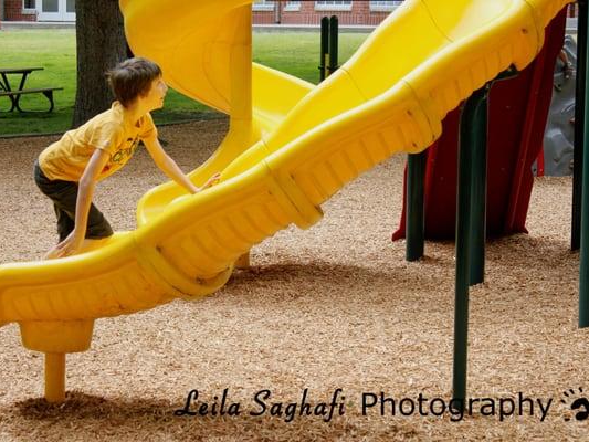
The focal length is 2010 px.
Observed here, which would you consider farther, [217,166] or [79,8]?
[79,8]

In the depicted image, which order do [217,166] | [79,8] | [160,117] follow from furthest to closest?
[160,117]
[79,8]
[217,166]

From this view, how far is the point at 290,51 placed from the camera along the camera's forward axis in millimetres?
46521

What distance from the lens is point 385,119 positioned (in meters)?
6.09

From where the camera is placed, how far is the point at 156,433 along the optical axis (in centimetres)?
666

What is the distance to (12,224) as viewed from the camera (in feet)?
44.7

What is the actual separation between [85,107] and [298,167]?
608 inches

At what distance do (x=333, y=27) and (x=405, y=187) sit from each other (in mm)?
11423

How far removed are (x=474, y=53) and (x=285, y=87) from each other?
21.1ft

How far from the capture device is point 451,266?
37.1 feet

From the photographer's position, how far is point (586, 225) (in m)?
8.53

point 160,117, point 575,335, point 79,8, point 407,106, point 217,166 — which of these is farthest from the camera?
point 160,117

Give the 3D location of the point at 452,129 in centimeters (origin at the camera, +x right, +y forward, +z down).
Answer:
(95, 1204, -55)

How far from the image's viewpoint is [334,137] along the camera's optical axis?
241 inches

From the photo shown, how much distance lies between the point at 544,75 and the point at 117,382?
16.9ft

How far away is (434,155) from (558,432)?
18.4 feet

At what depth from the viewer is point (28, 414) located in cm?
704

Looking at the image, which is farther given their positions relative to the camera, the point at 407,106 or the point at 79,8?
the point at 79,8

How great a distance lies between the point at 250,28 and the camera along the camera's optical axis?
1090 centimetres

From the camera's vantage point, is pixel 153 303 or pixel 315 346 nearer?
pixel 153 303

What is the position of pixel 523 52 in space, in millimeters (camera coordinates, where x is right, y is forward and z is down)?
(720, 6324, -530)

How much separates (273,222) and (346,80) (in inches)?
107

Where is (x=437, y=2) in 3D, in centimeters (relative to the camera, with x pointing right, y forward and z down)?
(60, 840, -91)
